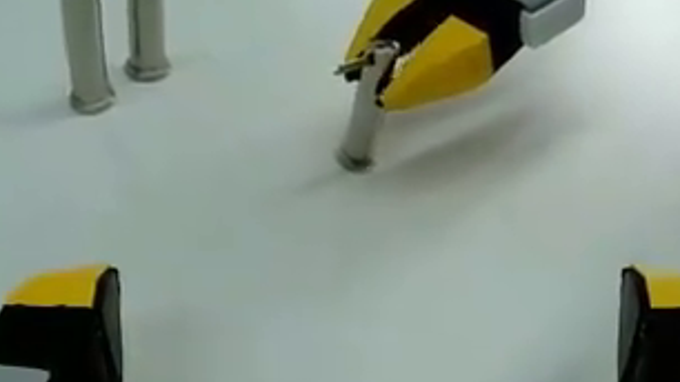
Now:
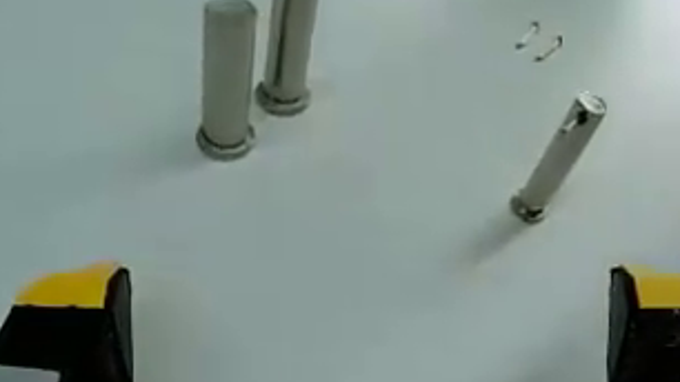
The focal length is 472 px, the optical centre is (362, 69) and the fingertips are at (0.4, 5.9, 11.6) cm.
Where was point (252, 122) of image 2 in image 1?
[113, 86]
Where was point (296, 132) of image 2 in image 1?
[152, 96]
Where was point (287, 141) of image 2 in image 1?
[143, 103]
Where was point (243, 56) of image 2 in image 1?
[93, 27]
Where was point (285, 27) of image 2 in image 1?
[137, 5]
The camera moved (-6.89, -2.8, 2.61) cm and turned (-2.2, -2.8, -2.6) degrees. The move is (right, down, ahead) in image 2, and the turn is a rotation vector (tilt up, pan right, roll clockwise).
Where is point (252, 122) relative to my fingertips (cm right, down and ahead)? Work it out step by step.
In image 1: (113, 86)
Lens distortion: too large to triangulate
Depth by eye ≈ 21.0 cm
Right of the camera = (x - centre x) × depth / focal length = (252 - 362) × 21.0 / 472 = -4.9 cm
Down from the camera = (y - centre y) × depth / focal length = (122 - 69) × 21.0 / 472 = 2.4 cm
Offset = (right, down, depth) - fingertips = (-4.9, 2.4, 21.0) - (0.4, 5.9, 11.6) = (-5.3, -3.5, 9.4) cm
Would the fingertips close on that exact spot? no
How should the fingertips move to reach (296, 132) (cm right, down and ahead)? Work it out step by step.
In image 1: (152, 96)
Lens distortion: too large to triangulate
Depth by eye ≈ 21.2 cm
Right of the camera = (x - centre x) × depth / focal length = (296 - 362) × 21.2 / 472 = -3.0 cm
Down from the camera = (y - centre y) × depth / focal length = (132 - 69) × 21.2 / 472 = 2.8 cm
Offset = (right, down, depth) - fingertips = (-3.0, 2.8, 21.2) - (0.4, 5.9, 11.6) = (-3.4, -3.1, 9.6) cm
Would the fingertips close on that exact spot? no
